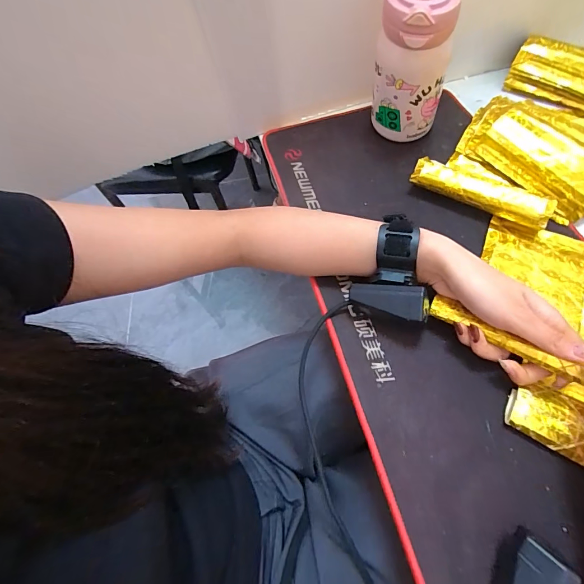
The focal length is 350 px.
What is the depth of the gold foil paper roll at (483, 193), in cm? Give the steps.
Edges: (416, 164), (551, 216)
Physical span ≈ 16.5 cm
Span in pixels = √((551 - 416)² + (216 - 164)²) = 145 px
Distance from the camera = focal length × physical span / span in pixels = 350 × 16.5 / 145 = 39.8 cm
